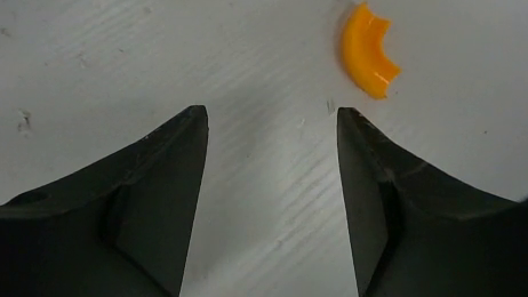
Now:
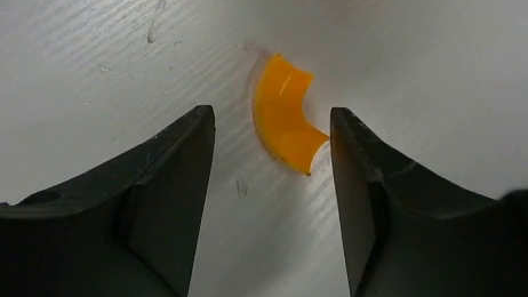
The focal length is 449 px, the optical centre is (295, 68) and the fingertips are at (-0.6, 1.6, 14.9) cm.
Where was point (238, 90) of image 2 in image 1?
[330, 30]
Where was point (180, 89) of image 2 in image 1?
[286, 25]
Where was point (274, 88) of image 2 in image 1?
[358, 30]
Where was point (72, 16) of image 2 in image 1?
out of view
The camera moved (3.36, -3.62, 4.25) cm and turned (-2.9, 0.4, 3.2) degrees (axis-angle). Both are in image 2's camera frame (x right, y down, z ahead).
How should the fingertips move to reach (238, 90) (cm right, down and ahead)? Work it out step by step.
Match in image 1: (330, 30)
Lens distortion: small
Corrected for the turn = (330, 30) rotated by (2.9, -0.4, -3.2) degrees = (324, 5)
Shift in x = 324 − 238 = 86 px
Pixels from centre = 324 − 295 = 29 px
Depth = (focal length × move right − pixels from centre × move ahead) / shift = (449 × 3.36 − 29 × 4.25) / 86 = (1508.64 − 123.25) / 86 = 1385.39 / 86 = 16.1 cm
Right of the camera = (x − centre x) × depth / focal length = (238 − 295) × 16.1 / 449 = -2.0 cm
Down from the camera = (y − centre y) × depth / focal length = (90 − 68) × 16.1 / 449 = 0.8 cm
From the fingertips = (right, down, depth) − fingertips = (-2.0, 0.8, 16.1) − (-0.6, 1.6, 14.9) = (-1.4, -0.8, 1.2) cm
Between the fingers? maybe
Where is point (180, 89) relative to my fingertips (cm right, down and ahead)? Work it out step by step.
Match in image 1: (286, 25)
Lens distortion: small
Corrected for the turn = (286, 25) rotated by (2.9, -0.4, -3.2) degrees = (280, 3)
Shift in x = 280 − 180 = 100 px
Pixels from centre = 280 − 295 = -15 px
Depth = (focal length × move right − pixels from centre × move ahead) / shift = (449 × 3.36 − (-15) × 4.25) / 100 = (1508.64 − (-63.75)) / 100 = 1572.39 / 100 = 15.7 cm
Right of the camera = (x − centre x) × depth / focal length = (180 − 295) × 15.7 / 449 = -4.0 cm
Down from the camera = (y − centre y) × depth / focal length = (89 − 68) × 15.7 / 449 = 0.7 cm
From the fingertips = (right, down, depth) − fingertips = (-4.0, 0.7, 15.7) − (-0.6, 1.6, 14.9) = (-3.4, -0.9, 0.8) cm
Between the fingers? maybe
